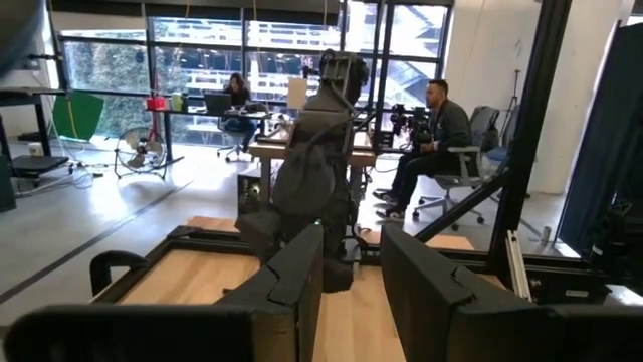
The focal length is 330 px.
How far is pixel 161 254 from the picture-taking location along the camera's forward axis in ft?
2.292

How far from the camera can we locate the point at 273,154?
193.9 centimetres

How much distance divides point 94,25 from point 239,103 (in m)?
2.453

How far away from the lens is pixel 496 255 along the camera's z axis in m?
0.701

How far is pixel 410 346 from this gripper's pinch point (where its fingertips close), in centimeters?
3.8

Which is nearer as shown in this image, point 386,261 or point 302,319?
point 302,319

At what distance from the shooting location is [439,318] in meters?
0.065

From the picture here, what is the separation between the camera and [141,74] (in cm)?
444.6

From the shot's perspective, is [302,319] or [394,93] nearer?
[302,319]

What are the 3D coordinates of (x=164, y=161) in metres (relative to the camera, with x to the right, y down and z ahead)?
(-1.950, -0.278, 3.966)

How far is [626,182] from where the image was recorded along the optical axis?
2140mm

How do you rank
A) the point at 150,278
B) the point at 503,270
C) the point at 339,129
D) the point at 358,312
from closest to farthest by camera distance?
the point at 339,129
the point at 358,312
the point at 150,278
the point at 503,270

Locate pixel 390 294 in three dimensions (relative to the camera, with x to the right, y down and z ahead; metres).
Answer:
(0.019, 0.032, 0.094)

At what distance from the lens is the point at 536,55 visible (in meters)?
0.591

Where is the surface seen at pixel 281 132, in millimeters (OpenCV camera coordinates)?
(-300, -372, 2336)

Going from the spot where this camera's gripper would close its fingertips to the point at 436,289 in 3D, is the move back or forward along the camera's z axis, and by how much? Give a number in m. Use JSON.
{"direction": "back", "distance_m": 0.044}

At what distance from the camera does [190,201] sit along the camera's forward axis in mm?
3254

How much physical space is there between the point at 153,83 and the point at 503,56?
14.617 ft

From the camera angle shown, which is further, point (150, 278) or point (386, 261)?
point (150, 278)

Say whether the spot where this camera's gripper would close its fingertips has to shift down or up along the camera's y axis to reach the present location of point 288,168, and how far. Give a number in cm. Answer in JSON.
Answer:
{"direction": "up", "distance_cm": 3.7}

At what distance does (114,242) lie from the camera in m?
2.400

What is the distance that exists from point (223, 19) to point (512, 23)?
3495 mm

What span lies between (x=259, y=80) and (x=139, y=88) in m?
1.708

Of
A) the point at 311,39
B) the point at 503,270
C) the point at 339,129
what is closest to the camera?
the point at 339,129

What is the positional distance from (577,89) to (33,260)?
4.911 m

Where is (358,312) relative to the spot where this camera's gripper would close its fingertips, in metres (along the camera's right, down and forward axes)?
(0.051, 0.207, 0.464)

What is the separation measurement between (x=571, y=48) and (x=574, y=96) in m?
0.475
